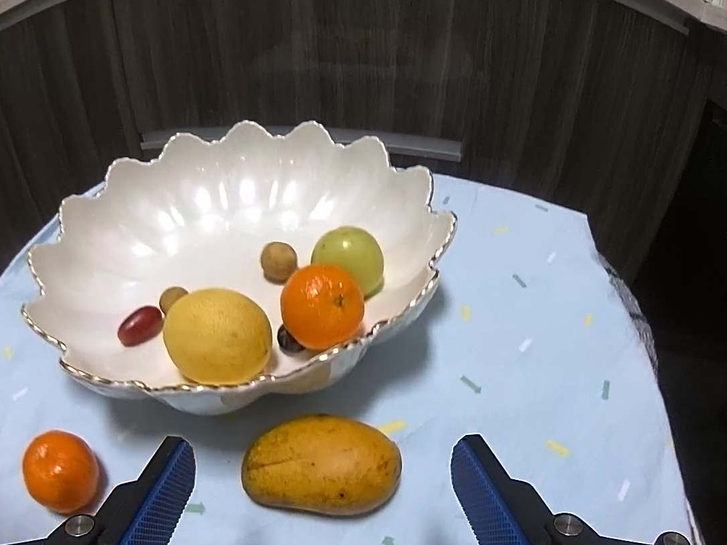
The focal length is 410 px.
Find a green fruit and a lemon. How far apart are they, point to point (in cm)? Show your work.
Green fruit: pixel (348, 247), depth: about 25.1 cm
Lemon: pixel (217, 335), depth: about 19.8 cm
Offset across the image: about 8.6 cm
Depth offset = 25.1 - 19.8 = 5.3 cm
Total distance = sqrt(offset across the image^2 + depth offset^2) = sqrt(8.6^2 + 5.3^2) = 10.1 cm
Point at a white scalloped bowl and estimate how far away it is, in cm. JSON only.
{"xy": [190, 217], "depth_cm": 34.0}
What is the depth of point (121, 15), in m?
0.482
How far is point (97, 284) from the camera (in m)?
0.271
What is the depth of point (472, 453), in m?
0.101
